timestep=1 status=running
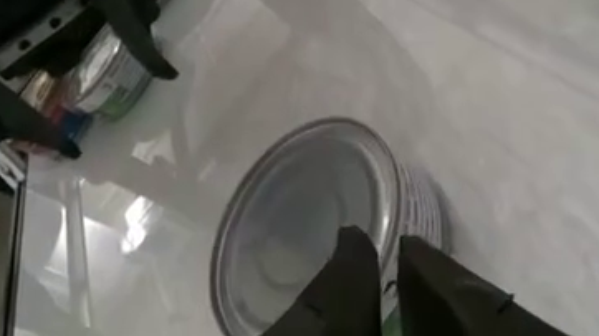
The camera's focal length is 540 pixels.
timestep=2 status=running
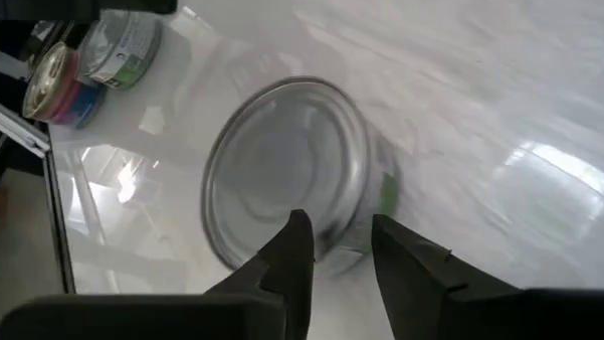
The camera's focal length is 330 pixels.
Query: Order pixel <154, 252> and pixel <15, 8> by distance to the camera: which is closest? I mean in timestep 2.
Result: It looks like pixel <15, 8> is nearer.
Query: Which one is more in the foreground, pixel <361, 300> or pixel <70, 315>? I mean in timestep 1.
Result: Pixel <361, 300> is the nearer one.
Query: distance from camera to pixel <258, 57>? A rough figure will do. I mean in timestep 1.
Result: Estimated at 0.33 m.
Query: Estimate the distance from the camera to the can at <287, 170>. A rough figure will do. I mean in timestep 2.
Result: It's 0.14 m away.
